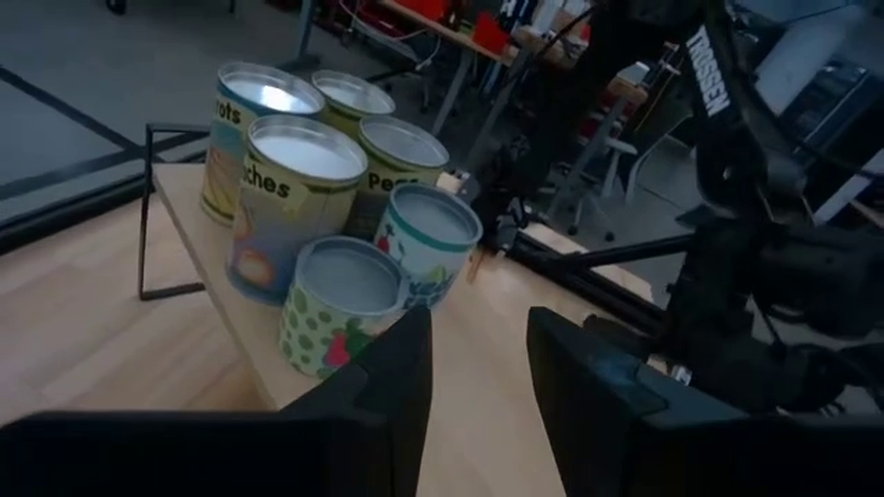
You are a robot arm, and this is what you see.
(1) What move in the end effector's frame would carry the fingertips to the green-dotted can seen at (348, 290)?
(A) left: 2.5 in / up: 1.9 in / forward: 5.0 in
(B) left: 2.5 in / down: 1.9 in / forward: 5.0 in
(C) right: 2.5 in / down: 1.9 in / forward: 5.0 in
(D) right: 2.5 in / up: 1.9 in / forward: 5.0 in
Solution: (B)
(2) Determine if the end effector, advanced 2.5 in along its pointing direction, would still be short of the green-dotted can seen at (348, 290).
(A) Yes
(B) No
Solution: (A)
